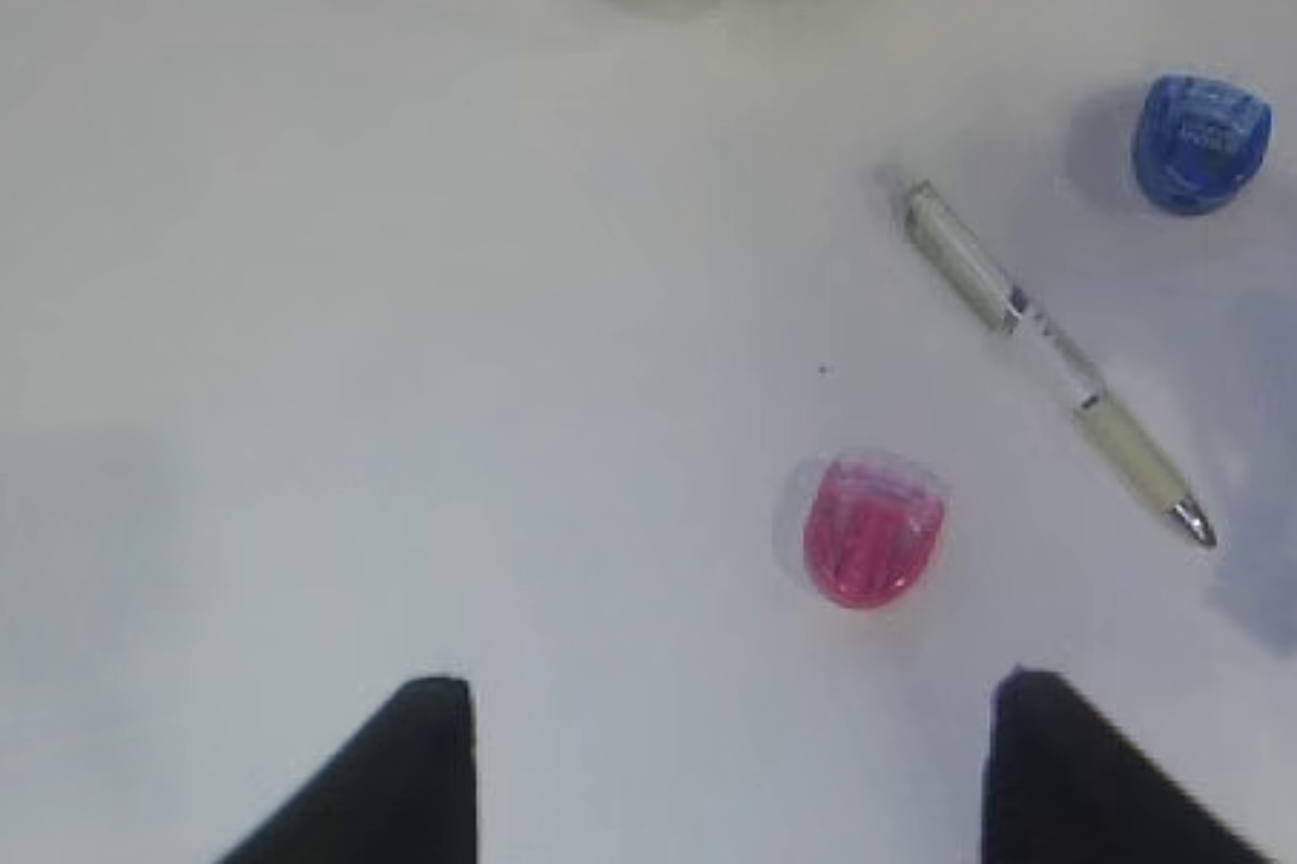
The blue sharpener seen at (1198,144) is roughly four centimetres across.
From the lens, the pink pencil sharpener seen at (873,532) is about forty-one centimetres away.
